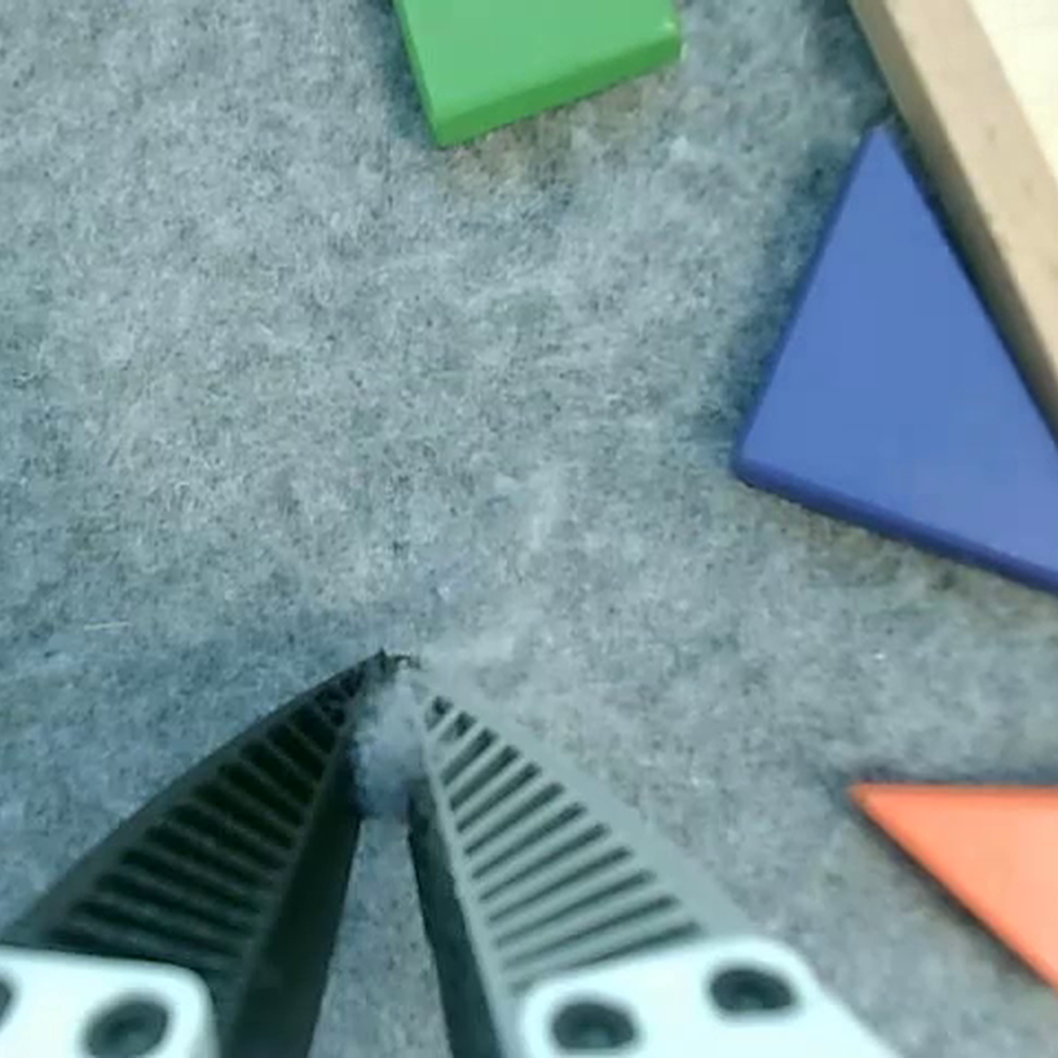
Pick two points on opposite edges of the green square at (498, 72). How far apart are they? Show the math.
Real span ≈ 3.1 cm
Edges: (415, 72), (646, 72)
Span in the image = 646 − 415 = 231 px
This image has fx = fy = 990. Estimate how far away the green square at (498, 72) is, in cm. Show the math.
Depth = focal length × real span ÷ span in the image = 990 × 3.1 ÷ 231 = 13.3 cm
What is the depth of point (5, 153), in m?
0.154
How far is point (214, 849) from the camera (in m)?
0.092
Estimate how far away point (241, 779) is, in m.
0.104
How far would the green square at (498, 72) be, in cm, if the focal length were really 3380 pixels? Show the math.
Depth = focal length × real span ÷ span in the image = 3380 × 3.1 ÷ 231 = 45.4 cm
